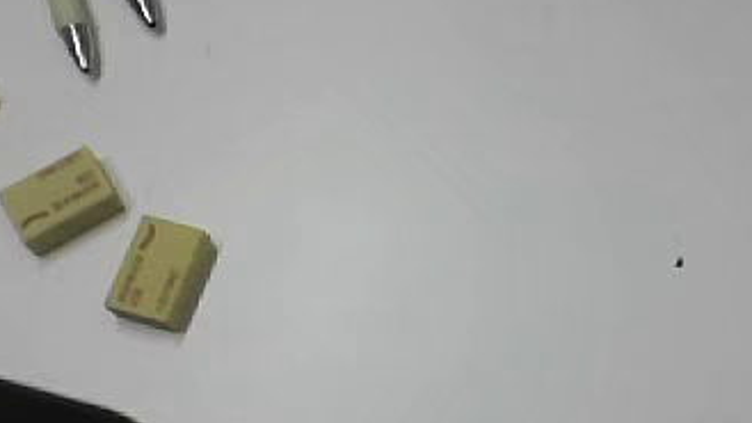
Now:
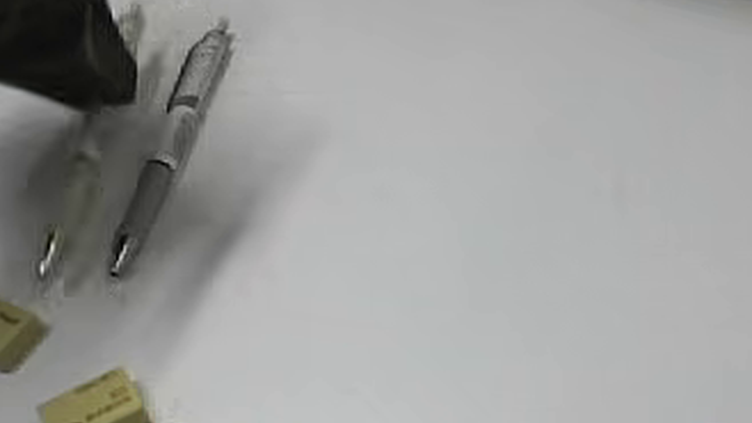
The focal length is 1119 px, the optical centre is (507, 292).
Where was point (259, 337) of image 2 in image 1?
[232, 110]
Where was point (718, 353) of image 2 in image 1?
[732, 133]
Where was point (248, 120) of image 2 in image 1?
out of view
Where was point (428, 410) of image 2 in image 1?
[419, 197]
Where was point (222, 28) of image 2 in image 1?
out of view
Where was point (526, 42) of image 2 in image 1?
out of view
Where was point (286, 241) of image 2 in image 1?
out of view
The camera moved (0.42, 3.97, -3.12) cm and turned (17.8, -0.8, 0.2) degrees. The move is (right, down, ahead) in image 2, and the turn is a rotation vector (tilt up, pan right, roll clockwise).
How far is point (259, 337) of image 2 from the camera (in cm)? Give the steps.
In image 1: (232, 110)
Lens distortion: small
Corrected for the turn = (232, 110) rotated by (-17.8, 0.8, -0.2) degrees = (249, 461)
Disparity in y = 461 - 337 = 124 px
Pixels from centre = 461 - 292 = 169 px
Depth = (focal length * move down - pixels from centre * move ahead) / disparity = (1119 * 3.97 - 169 * (-3.12)) / 124 = (4442.43 - (-527.28)) / 124 = 4969.71 / 124 = 40.1 cm
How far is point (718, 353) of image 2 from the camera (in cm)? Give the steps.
In image 1: (732, 133)
Lens distortion: small
Corrected for the turn = (732, 133) rotated by (-17.8, 0.8, -0.2) degrees = (749, 483)
Disparity in y = 483 - 353 = 130 px
Pixels from centre = 483 - 292 = 191 px
Depth = (focal length * move down - pixels from centre * move ahead) / disparity = (1119 * 3.97 - 191 * (-3.12)) / 130 = (4442.43 - (-595.92)) / 130 = 5038.35 / 130 = 38.8 cm
